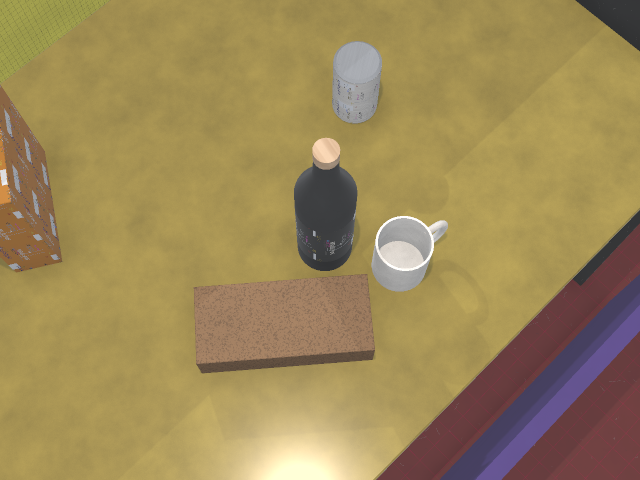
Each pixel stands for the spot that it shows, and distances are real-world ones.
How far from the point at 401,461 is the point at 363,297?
2.878 ft

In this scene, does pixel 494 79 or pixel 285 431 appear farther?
pixel 494 79

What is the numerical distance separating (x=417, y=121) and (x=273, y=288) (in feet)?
1.13

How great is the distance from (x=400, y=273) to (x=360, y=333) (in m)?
0.09

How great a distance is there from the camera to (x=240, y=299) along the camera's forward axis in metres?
1.14

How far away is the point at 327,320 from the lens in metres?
1.13

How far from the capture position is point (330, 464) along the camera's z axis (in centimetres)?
112.8

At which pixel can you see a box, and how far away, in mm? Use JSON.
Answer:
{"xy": [283, 323], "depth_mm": 1131}

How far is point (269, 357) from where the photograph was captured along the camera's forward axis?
43.93 inches

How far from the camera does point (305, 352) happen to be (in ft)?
3.67

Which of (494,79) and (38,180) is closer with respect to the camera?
(38,180)

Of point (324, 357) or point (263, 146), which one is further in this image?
point (263, 146)

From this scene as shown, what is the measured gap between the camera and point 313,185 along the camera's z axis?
1008 mm

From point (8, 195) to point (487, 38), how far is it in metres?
0.74

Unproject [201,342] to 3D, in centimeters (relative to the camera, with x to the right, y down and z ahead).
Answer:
(-15.0, 13.0, 112.2)

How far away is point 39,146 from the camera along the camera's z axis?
124.9cm

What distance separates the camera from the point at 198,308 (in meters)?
1.14

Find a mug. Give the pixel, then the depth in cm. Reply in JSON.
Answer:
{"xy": [404, 251], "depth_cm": 122.3}

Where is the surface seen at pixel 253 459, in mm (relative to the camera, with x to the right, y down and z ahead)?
(-85, 280, 1131)
